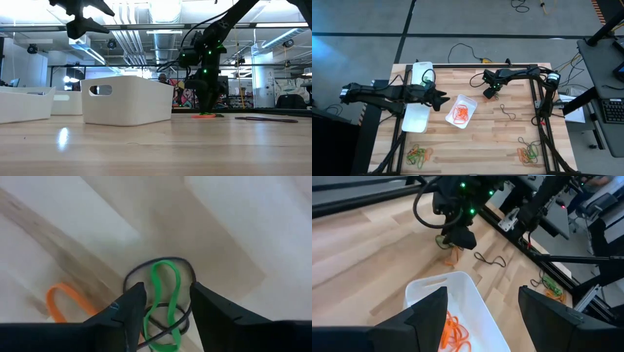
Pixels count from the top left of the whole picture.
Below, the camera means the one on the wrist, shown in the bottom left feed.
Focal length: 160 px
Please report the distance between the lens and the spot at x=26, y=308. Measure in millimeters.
122 mm

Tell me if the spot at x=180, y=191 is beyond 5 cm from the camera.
yes

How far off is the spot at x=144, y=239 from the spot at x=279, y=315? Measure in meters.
0.121 m

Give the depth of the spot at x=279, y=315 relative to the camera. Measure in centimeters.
12.4 cm

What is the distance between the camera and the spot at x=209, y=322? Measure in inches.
3.1 in

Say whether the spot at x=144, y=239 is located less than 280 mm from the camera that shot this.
yes

